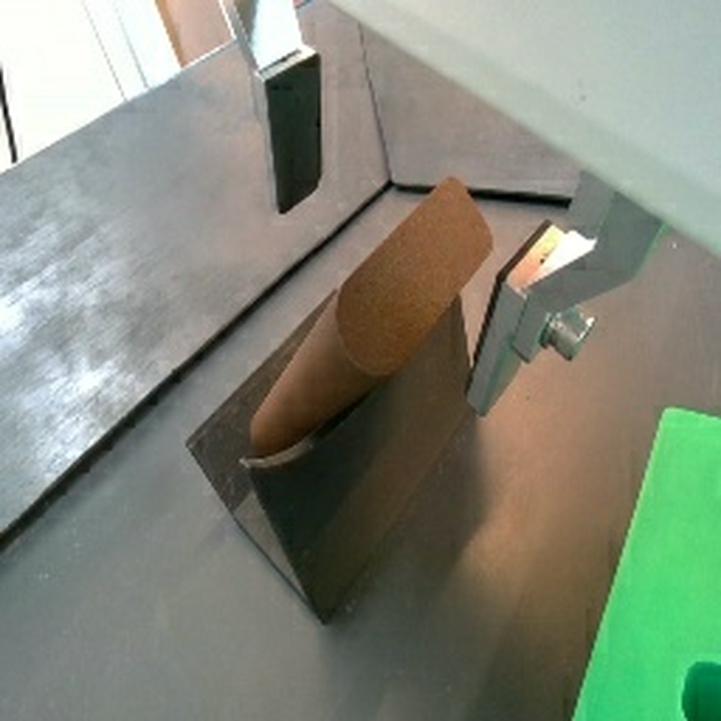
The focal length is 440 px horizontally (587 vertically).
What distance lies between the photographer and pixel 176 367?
14.07 inches

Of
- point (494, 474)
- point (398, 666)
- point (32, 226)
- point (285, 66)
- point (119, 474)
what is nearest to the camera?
point (285, 66)

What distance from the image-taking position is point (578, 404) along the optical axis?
22.0 centimetres

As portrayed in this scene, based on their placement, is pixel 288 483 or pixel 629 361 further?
pixel 629 361

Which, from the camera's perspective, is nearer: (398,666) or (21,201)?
(398,666)

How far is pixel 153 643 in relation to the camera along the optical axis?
213 mm

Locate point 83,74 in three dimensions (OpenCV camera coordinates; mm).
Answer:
(-285, -230, 462)

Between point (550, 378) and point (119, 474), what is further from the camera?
point (119, 474)

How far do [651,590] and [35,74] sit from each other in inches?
22.98

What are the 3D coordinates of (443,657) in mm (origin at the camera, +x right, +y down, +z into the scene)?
(35, 84, 167)

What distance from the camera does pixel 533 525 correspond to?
188 mm

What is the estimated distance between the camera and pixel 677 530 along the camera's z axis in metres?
0.118

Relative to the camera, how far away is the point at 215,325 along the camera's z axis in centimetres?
37.7

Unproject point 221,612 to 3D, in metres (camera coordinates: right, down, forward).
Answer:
(-0.063, 0.090, 0.212)

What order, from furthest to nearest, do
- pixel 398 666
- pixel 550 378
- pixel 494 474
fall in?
pixel 550 378, pixel 494 474, pixel 398 666

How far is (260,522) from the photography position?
230mm

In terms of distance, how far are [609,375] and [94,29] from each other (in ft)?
1.750

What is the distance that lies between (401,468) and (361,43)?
44.5cm

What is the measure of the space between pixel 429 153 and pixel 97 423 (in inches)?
13.57

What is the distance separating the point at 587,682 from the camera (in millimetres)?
104

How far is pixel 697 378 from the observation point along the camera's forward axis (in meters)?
0.207

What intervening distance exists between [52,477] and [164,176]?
0.705ft

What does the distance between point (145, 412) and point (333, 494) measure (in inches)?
9.29
